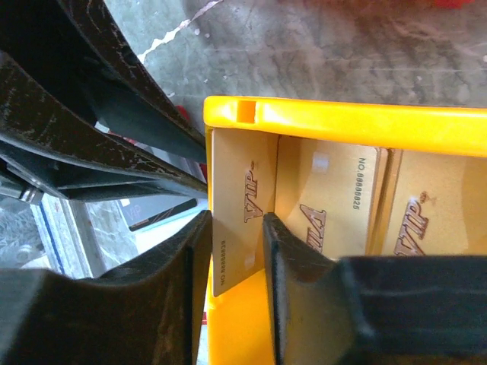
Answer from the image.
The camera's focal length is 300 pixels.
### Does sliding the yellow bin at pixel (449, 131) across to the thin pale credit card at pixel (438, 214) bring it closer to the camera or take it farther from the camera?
Farther.

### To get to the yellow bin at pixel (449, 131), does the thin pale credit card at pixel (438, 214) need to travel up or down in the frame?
Up.

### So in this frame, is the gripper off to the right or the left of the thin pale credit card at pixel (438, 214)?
Left.

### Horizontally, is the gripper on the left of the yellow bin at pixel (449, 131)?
Yes.

